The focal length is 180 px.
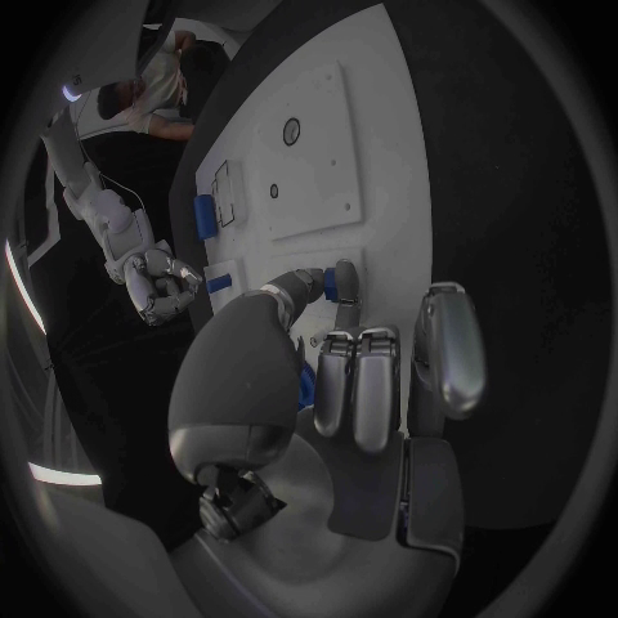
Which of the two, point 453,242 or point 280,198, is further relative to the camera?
point 280,198

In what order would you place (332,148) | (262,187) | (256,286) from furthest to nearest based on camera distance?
(256,286) > (262,187) > (332,148)

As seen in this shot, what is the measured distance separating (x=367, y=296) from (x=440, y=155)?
10.6cm

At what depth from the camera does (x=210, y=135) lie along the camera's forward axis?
0.237 metres

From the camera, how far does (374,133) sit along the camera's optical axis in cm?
10.2

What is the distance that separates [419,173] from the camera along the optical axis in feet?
0.307

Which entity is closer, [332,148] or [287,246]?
[332,148]

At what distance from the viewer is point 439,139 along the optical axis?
8.0 centimetres

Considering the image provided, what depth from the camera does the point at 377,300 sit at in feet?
0.458

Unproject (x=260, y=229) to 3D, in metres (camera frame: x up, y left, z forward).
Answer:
(0.080, 0.063, 0.204)

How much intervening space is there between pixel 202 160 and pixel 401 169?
380mm

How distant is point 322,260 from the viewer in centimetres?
15.1

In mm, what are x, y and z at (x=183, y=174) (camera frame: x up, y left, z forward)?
(312, 369, 366)

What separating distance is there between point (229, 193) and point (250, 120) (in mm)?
84

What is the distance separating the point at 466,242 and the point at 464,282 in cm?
2.3

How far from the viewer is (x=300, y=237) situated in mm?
169

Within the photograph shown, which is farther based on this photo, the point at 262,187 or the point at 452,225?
the point at 262,187

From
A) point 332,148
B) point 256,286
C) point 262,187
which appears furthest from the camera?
point 256,286

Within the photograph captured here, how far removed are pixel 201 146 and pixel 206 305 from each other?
13.13 inches

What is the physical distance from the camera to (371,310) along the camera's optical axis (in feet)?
0.476

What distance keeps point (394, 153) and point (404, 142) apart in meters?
0.011

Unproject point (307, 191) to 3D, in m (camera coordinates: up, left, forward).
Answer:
(0.084, 0.004, 0.141)

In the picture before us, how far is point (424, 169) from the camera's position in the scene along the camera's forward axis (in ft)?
0.296
